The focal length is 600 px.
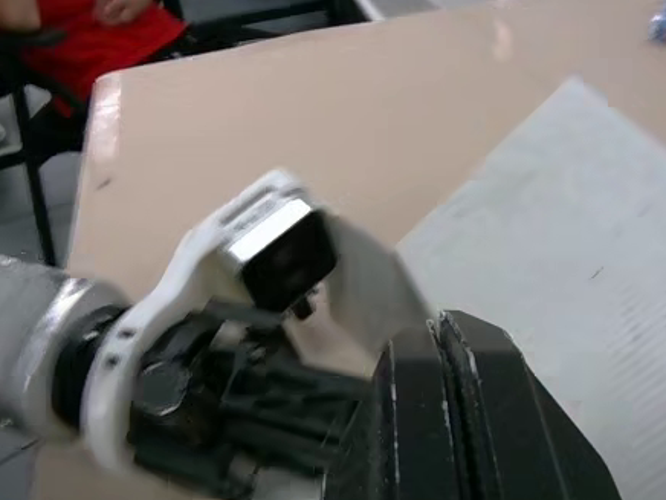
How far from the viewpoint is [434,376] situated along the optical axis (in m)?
0.07

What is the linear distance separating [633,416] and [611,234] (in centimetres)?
5.1

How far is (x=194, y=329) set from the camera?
0.20m

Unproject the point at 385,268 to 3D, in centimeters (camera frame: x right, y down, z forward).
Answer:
(2.0, 0.7, 22.6)

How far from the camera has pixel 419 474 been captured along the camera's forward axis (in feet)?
0.20

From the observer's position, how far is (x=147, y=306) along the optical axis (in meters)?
0.21

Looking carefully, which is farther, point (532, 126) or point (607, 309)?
point (532, 126)

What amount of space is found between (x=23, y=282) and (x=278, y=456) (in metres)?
0.12

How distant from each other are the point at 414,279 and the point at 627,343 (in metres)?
0.08

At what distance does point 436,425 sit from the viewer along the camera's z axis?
0.07 metres

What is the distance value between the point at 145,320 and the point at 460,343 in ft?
0.49

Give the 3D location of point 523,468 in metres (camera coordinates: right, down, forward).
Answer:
(0.020, 0.023, 0.060)

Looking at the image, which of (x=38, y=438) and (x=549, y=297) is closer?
(x=549, y=297)

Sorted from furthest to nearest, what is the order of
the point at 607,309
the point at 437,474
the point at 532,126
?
the point at 532,126 > the point at 607,309 > the point at 437,474

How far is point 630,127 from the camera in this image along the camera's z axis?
17.1 cm

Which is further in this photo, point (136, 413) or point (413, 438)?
point (136, 413)

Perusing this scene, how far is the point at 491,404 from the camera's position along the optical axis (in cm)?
6.6

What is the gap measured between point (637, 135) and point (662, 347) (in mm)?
65

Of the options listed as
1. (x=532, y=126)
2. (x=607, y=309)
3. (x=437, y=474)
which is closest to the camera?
(x=437, y=474)

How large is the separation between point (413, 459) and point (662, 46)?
0.60 m

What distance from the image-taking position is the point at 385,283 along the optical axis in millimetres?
231

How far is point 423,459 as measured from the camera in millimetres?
61

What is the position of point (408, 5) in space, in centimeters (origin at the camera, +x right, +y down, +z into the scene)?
(12.4, -39.7, 98.4)
